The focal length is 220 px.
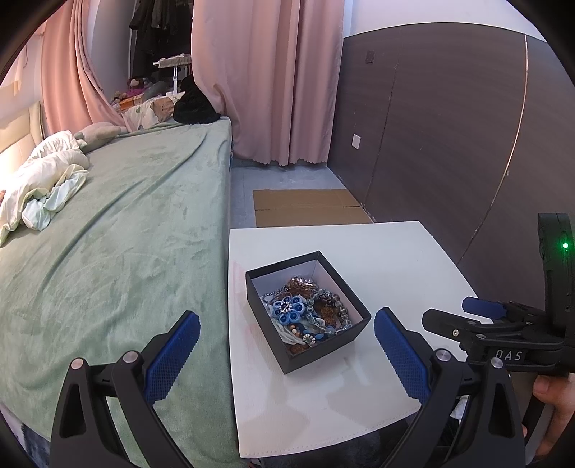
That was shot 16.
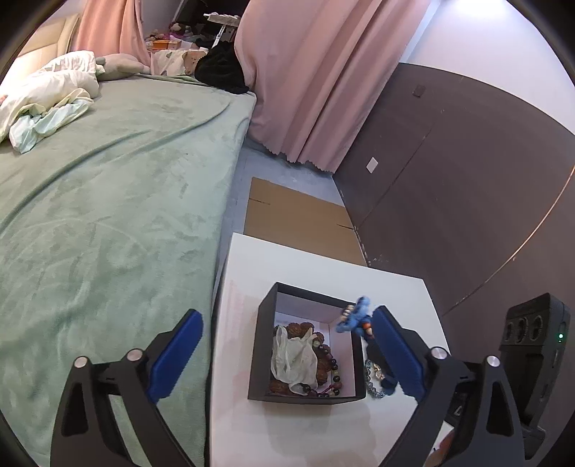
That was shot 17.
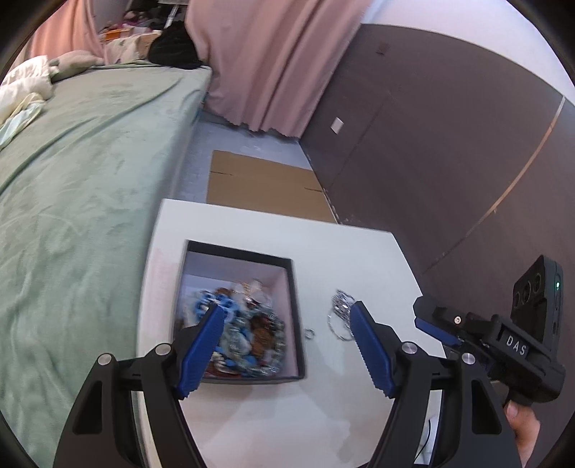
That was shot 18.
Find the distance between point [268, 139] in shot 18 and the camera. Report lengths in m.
1.571 m
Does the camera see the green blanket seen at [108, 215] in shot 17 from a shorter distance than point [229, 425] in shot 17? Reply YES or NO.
NO
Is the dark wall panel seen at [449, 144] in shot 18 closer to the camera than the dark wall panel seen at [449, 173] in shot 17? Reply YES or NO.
YES
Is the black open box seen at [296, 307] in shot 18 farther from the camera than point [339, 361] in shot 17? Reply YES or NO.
NO
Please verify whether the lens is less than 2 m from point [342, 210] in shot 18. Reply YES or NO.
YES
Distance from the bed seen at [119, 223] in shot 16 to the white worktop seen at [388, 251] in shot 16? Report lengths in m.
0.597 m
